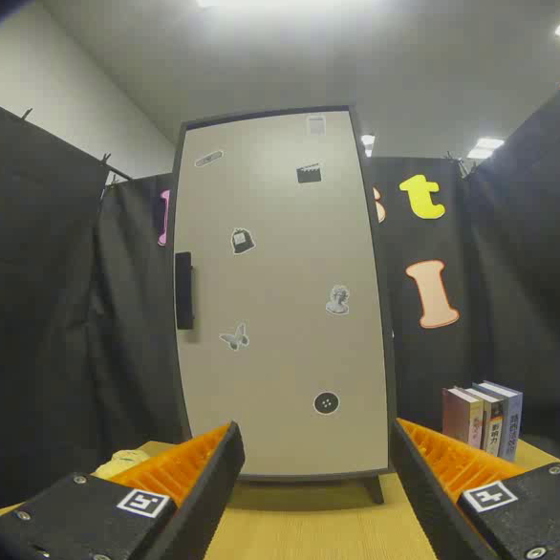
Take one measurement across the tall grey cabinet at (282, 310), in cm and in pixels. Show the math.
Physical size ≈ 33.3 cm
Edges: (175, 320), (386, 301)
Size in the image = √((386 − 175)² + (320 − 301)²) = 212 px
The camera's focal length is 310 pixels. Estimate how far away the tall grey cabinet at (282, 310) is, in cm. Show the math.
Depth = focal length × physical size / size in the image = 310 × 33.3 / 212 = 48.7 cm
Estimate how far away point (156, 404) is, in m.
1.083
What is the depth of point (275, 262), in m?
0.479
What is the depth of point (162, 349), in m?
1.153
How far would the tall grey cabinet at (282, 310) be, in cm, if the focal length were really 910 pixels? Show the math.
Depth = focal length × physical size / size in the image = 910 × 33.3 / 212 = 142.9 cm
